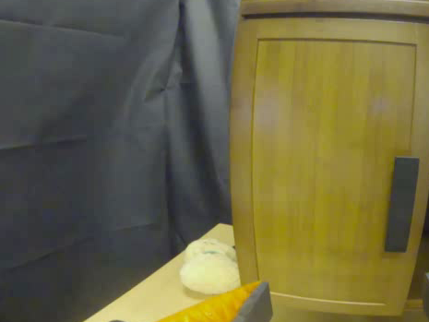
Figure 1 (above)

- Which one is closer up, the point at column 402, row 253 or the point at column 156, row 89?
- the point at column 402, row 253
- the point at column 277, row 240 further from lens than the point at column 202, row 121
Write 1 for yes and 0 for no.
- 0
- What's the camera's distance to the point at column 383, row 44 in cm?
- approximately 30.5 cm
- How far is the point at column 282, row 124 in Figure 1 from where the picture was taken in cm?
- approximately 39.4 cm
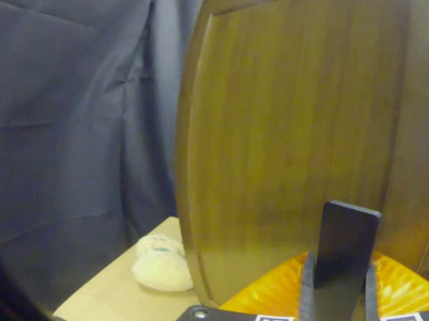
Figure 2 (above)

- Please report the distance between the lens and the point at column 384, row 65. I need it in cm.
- approximately 11.8 cm
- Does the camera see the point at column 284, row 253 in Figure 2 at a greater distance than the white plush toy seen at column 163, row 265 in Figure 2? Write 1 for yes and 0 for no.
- 0
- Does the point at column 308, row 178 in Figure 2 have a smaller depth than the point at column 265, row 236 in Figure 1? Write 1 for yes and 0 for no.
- 1
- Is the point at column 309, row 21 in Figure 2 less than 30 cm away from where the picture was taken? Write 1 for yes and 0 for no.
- 1
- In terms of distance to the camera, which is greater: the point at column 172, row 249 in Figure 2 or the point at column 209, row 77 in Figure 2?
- the point at column 172, row 249 in Figure 2
